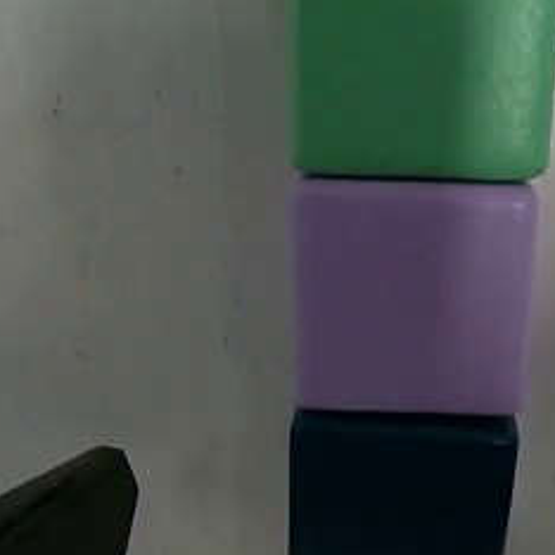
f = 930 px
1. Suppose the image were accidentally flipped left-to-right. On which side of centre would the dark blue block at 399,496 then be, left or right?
left
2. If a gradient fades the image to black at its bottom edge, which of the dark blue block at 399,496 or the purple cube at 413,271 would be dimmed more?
the dark blue block
